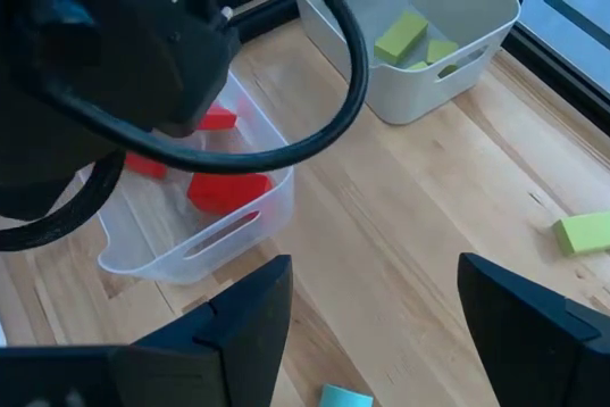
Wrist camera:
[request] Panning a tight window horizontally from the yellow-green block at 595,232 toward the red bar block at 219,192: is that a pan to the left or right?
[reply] left
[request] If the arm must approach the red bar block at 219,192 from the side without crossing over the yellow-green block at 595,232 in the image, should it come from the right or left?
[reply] left
